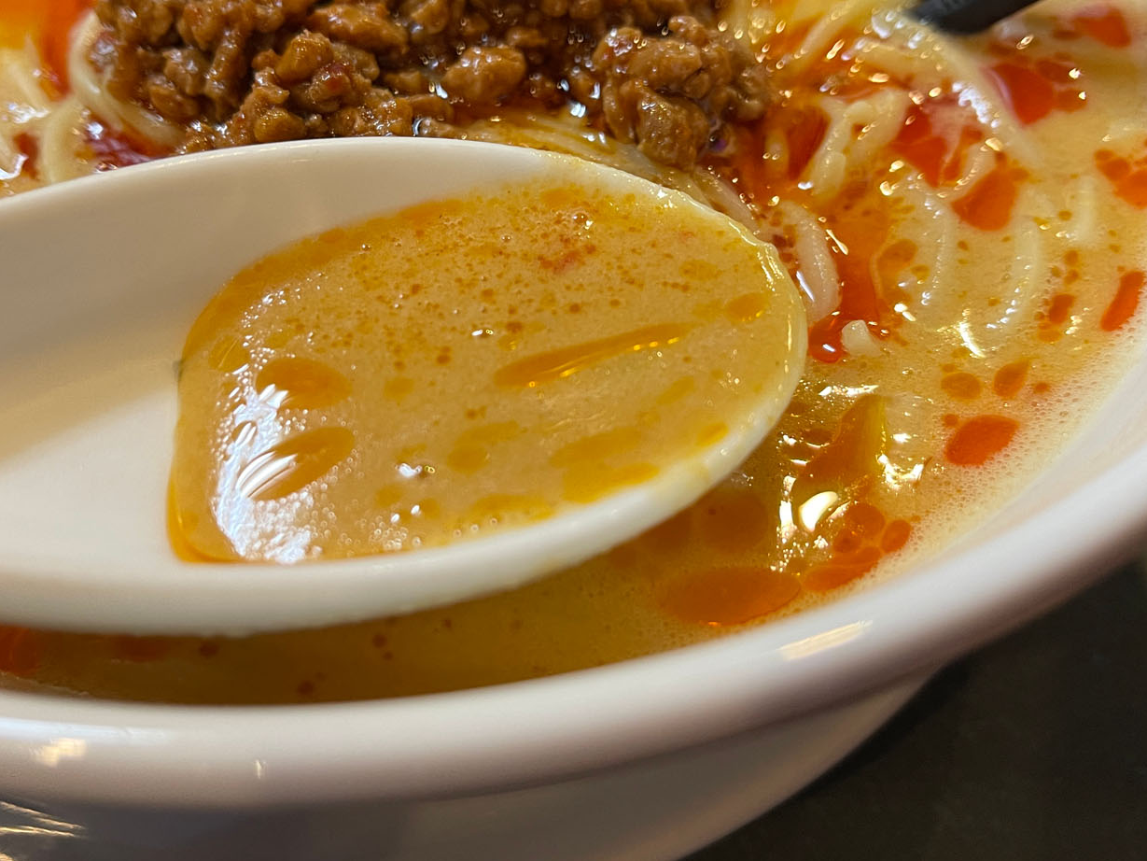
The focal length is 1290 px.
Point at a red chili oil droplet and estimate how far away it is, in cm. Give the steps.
Pixel: (730, 595)
Edge pixels: (661, 604), (800, 587)
Span in the image = √((800 − 661)² + (604 − 587)²) = 140 px
Actual span ≈ 1.2 cm
Distance from the camera = focal length × actual span / span in the image = 1290 × 1.2 / 140 = 11.1 cm
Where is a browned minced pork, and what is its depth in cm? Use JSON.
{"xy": [425, 7], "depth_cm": 14.3}
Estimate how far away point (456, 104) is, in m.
0.146
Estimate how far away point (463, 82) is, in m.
0.142
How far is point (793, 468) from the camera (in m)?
0.121
